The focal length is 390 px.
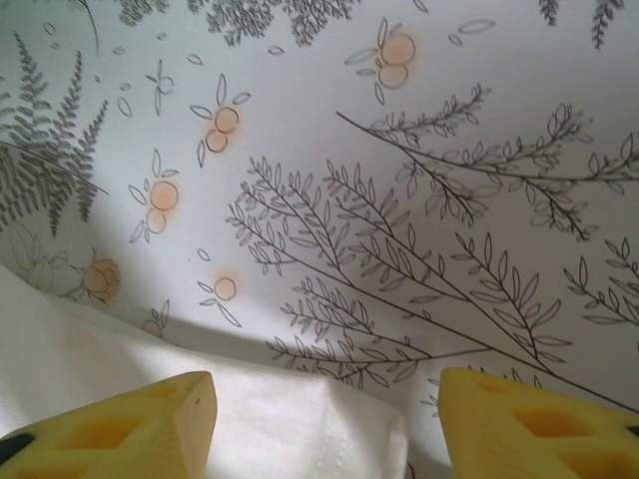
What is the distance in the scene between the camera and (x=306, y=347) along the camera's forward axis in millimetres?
124

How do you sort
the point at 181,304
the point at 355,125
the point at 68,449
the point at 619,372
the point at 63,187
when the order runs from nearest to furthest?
the point at 68,449 → the point at 619,372 → the point at 355,125 → the point at 181,304 → the point at 63,187

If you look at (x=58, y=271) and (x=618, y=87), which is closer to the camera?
(x=618, y=87)

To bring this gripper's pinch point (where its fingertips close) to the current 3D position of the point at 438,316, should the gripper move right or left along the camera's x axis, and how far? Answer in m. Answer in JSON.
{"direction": "right", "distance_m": 0.032}

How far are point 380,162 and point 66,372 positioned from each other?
140 millimetres

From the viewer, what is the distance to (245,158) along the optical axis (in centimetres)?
13.3

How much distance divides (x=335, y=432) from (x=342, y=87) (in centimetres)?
10.6

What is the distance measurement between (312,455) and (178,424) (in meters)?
0.06

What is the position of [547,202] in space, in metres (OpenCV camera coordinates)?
(0.059, -0.010, 0.101)

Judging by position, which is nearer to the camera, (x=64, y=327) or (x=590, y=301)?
(x=590, y=301)

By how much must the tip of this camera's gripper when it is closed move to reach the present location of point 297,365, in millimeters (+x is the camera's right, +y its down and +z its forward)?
(-9, 5, 31)

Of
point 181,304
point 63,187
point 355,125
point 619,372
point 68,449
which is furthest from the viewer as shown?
point 63,187

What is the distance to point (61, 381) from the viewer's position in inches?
5.76

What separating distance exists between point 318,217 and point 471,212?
4.6 cm

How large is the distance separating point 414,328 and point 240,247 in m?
0.06

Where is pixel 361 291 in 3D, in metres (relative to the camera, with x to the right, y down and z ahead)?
(0.012, 0.016, 0.118)

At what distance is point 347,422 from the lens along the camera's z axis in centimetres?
11.6

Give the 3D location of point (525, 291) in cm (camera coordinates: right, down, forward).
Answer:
(5.4, 1.4, 10.3)

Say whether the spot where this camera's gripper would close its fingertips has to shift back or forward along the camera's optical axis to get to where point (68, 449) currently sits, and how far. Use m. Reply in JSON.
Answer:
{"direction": "back", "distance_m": 0.032}

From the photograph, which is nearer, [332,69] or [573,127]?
[573,127]

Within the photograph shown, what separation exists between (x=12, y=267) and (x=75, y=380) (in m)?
0.07

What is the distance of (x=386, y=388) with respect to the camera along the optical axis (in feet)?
0.38

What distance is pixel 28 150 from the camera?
0.563 feet

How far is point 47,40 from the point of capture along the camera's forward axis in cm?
16.9

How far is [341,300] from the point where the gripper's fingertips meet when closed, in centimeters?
3.2

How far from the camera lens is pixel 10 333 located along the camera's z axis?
15.2cm

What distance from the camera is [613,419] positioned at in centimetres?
6.5
